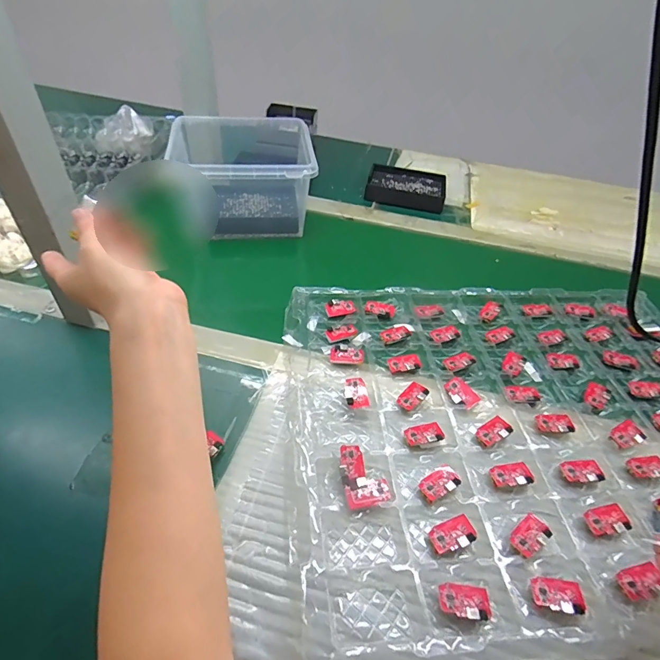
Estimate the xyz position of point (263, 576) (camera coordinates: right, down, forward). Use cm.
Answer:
(-4.8, 18.0, 29.9)

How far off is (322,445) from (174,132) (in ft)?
1.616

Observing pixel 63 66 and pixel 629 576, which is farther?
pixel 63 66

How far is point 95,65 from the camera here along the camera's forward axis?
122.6 centimetres

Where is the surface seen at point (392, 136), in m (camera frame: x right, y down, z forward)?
(0.181, -0.560, 1.187)

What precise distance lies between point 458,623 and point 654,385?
13.68 inches

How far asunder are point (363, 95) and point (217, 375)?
38.97 inches

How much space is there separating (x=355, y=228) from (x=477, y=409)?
38.2 cm

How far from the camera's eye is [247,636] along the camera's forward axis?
10.71 inches

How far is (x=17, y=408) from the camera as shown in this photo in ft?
2.167

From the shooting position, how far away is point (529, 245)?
2.179 feet

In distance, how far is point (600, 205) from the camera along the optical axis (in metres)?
0.805

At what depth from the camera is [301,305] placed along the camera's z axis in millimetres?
494

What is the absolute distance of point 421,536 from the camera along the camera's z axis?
1.061ft

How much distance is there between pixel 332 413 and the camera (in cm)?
39.4

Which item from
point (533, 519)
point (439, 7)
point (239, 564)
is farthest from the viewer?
point (439, 7)

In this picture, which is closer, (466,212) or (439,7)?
(466,212)

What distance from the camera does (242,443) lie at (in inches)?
14.78

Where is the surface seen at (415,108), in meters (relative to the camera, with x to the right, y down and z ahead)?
(0.221, -0.573, 1.062)

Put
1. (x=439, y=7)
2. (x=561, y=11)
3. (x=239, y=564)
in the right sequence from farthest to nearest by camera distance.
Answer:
(x=439, y=7)
(x=561, y=11)
(x=239, y=564)

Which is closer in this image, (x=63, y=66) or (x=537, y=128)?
(x=537, y=128)

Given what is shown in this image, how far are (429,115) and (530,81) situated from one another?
30.7 centimetres

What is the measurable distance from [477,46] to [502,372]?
2.367 feet
